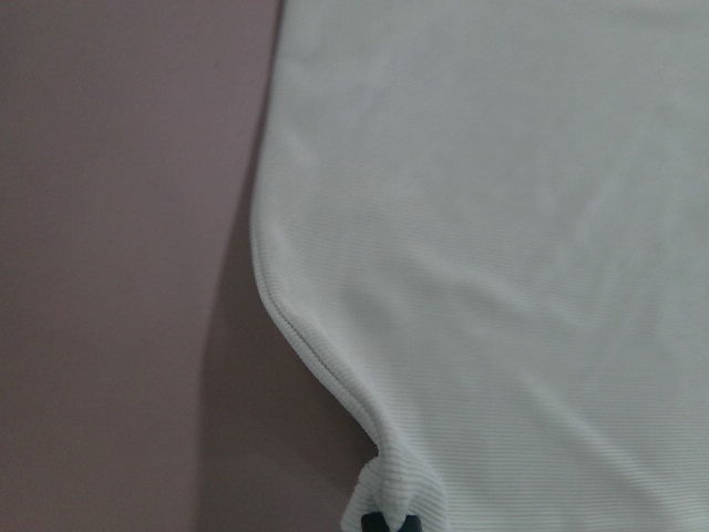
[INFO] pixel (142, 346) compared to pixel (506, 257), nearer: pixel (142, 346)
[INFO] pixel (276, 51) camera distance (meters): 0.244
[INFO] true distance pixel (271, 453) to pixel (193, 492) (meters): 0.034
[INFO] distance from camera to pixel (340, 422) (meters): 0.232
